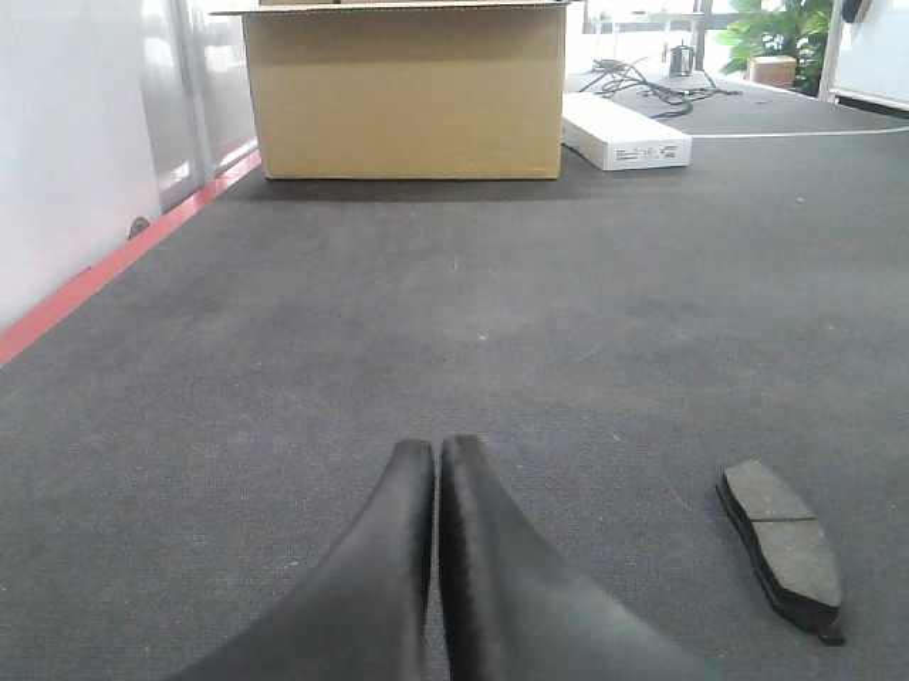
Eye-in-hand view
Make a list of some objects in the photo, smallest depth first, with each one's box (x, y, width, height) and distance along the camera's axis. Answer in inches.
brown cardboard box: [219, 0, 346, 179]; 40.1 in
white box: [562, 92, 130, 78]; 44.1 in

